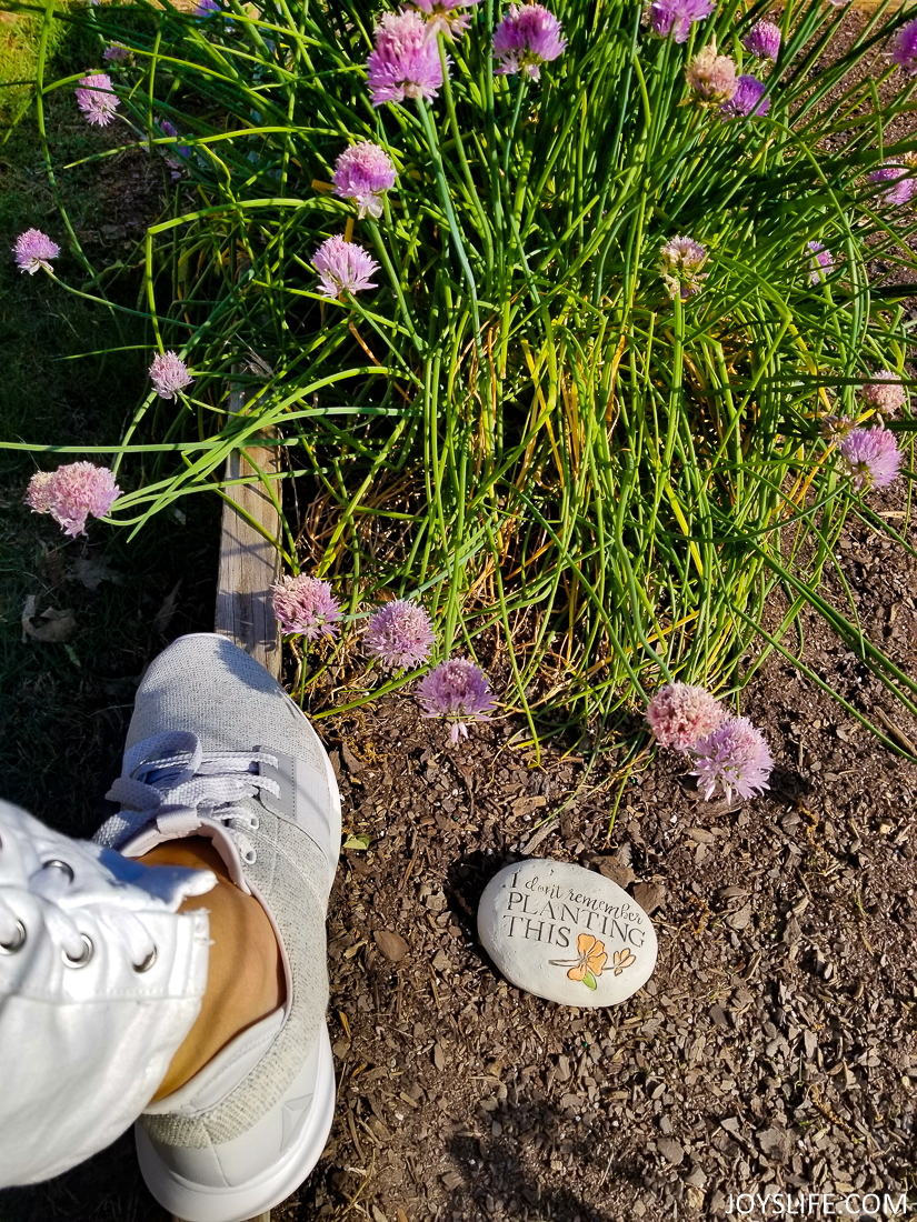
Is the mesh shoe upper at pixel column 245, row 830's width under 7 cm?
no
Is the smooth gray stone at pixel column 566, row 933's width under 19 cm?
yes
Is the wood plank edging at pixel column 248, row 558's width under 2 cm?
no
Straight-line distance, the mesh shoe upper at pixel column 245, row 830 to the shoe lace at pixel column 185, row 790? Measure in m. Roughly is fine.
approximately 0.03 m
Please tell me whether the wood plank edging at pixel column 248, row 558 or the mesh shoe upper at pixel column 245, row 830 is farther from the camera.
the wood plank edging
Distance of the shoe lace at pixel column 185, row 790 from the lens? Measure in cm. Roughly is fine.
approximately 53 cm
